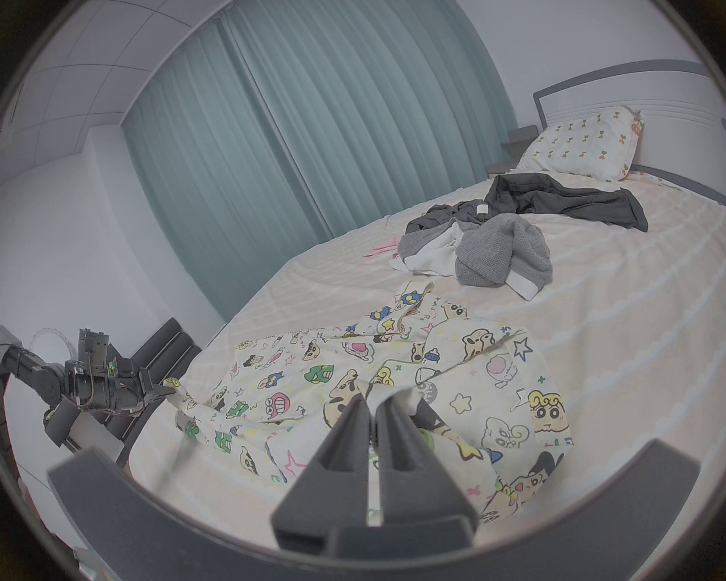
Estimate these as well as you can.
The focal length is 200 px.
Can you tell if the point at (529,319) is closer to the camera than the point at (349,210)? Yes
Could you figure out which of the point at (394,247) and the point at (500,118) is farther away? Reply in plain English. My answer is the point at (500,118).
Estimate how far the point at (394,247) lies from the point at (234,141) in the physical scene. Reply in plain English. Best guess: 64 in.
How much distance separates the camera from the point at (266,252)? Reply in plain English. It's roughly 66 in from the lens.
